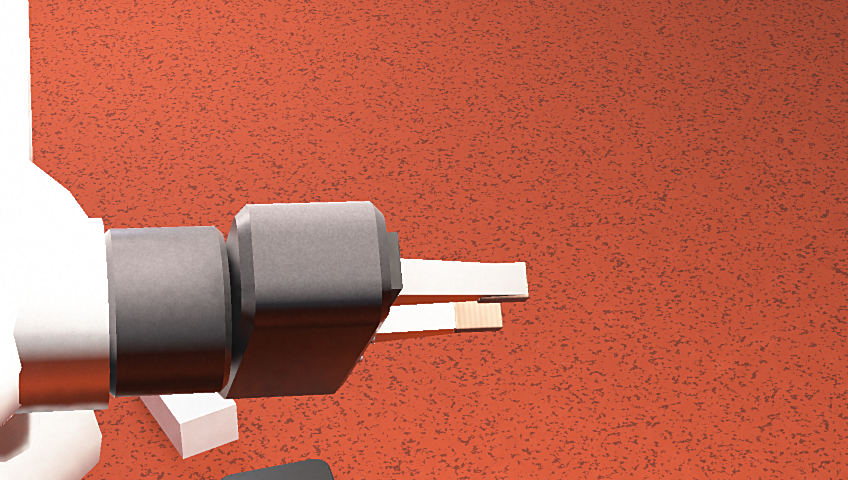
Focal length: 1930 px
### In this picture, how far from the camera is the spot at (757, 9) (meters)? Answer in JSON.
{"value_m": 1.84}

### Say the depth of the spot at (589, 254). (in meters) Answer in JSON.
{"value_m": 1.52}

### I wonder if the spot at (208, 218) is further away from the camera than the spot at (187, 277). Answer in JSON.
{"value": true}

### Give me the direct distance from the spot at (187, 277) to the spot at (589, 254). (in meters) Answer in JSON.
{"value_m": 0.76}

### quick q: the spot at (85, 411) farther from cam than the spot at (180, 450)? Answer in JSON.
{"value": false}

